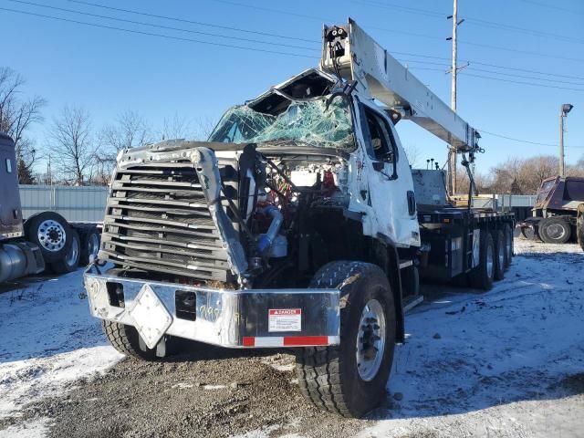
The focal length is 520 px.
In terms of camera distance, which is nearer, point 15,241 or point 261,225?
point 261,225

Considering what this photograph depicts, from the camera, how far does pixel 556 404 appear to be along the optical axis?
4.25 metres

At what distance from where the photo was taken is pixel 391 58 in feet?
24.1

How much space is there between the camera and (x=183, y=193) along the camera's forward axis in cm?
359

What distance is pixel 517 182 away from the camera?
61.5 metres

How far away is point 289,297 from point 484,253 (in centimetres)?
710

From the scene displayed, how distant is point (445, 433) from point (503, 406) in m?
0.79

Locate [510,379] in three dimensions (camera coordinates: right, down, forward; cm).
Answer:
(203, 149, 482)

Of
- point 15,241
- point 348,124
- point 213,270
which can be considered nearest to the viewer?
point 213,270

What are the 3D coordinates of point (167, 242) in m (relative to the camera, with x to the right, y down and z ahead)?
(-0.90, 0.17, 3.73)

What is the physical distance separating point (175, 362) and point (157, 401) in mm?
964

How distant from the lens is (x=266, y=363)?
5148 mm

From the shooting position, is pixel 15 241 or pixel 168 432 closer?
pixel 168 432

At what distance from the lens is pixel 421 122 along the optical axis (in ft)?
29.8

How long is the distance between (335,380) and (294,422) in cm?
53

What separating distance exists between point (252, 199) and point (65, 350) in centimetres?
327

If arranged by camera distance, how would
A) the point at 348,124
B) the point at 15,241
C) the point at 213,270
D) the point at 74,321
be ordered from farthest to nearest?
the point at 15,241 > the point at 74,321 > the point at 348,124 > the point at 213,270

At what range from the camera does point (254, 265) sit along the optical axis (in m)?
3.54

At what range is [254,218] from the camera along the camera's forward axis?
389 cm

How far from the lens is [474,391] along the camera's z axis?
454 cm

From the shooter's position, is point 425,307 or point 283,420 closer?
point 283,420

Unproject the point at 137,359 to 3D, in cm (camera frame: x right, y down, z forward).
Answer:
(-152, 138, 512)

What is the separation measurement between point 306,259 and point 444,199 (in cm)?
653
